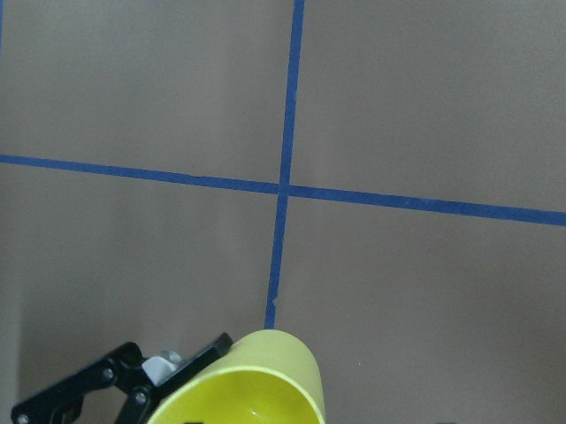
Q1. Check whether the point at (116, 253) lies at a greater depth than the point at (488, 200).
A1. yes

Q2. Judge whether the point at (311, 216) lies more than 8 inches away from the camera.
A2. yes

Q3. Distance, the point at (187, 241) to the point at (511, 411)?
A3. 12.4 inches

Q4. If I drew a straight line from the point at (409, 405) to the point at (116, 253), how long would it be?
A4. 12.8 inches

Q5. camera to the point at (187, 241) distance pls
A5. 16.2 inches

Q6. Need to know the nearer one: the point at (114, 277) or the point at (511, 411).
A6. the point at (511, 411)

